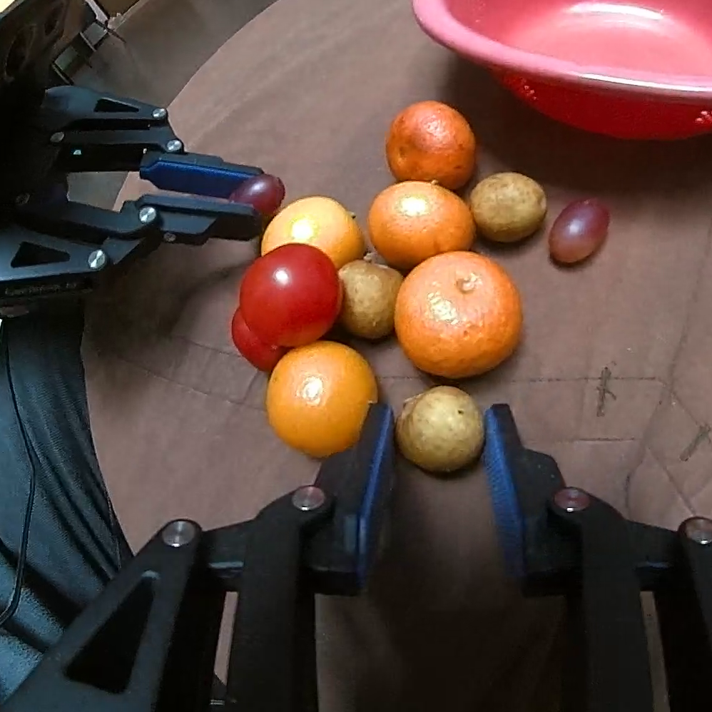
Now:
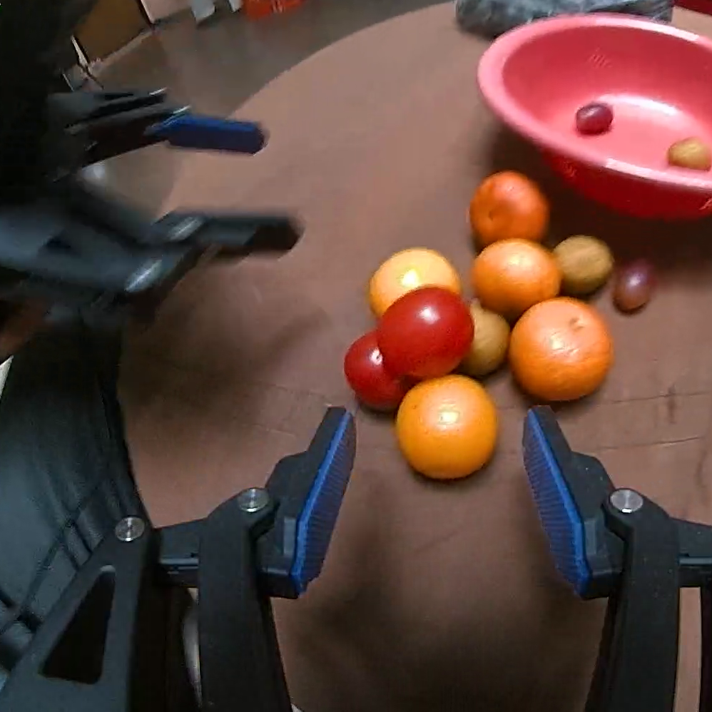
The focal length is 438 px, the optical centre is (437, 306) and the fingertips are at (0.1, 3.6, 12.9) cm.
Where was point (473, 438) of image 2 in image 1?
[335, 415]
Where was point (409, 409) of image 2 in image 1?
[273, 380]
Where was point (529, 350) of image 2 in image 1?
[405, 317]
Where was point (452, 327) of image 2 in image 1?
[308, 291]
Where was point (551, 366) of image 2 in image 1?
[427, 338]
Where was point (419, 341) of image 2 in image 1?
[272, 306]
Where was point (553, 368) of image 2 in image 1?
[430, 341]
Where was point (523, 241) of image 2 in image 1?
[424, 183]
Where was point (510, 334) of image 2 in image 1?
[396, 294]
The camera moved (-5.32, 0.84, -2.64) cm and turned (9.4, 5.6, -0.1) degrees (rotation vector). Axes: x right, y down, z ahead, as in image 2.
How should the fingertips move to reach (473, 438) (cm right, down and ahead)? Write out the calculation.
Match in image 1: (335, 415)
Lens distortion: small
With the camera's turn undone = (335, 415) rotated by (-9.4, -5.6, 0.1) degrees = (281, 500)
Disparity in x = 281 − 473 = -192 px
Pixels from centre = 281 − 437 = -156 px
Depth = (focal length × move right − pixels from centre × move ahead) ÷ disparity = (438 × (-5.32) − (-156) × (-2.64)) ÷ (-192) = (-2330.16 − 411.84) ÷ (-192) = -2742 ÷ (-192) = 14.3 cm
Right of the camera ≈ 1.2 cm
Down from the camera ≈ 4.5 cm
From the fingertips = (right, down, depth) − fingertips = (1.2, 4.5, 14.3) − (0.1, 3.6, 12.9) = (1.1, 0.9, 1.4) cm
Would the fingertips close on that exact spot? maybe
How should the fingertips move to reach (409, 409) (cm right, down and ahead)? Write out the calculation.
Match in image 1: (273, 380)
Lens distortion: small
With the camera's turn undone = (273, 380) rotated by (-9.4, -5.6, 0.1) degrees = (213, 462)
Disparity in x = 213 − 409 = -196 px
Pixels from centre = 213 − 437 = -224 px
Depth = (focal length × move right − pixels from centre × move ahead) ÷ disparity = (438 × (-5.32) − (-224) × (-2.64)) ÷ (-196) = (-2330.16 − 591.36) ÷ (-196) = -2921.52 ÷ (-196) = 14.9 cm
Right of the camera = (x − centre x) × depth ÷ focal length = (409 − 437) × 14.9 ÷ 438 = -1.0 cm
Down from the camera = (y − centre y) × depth ÷ focal length = (409 − 306) × 14.9 ÷ 438 = 3.5 cm
From the fingertips = (right, down, depth) − fingertips = (-1.0, 3.5, 14.9) − (0.1, 3.6, 12.9) = (-1.1, -0.1, 2.0) cm
Would the fingertips close on that exact spot? no
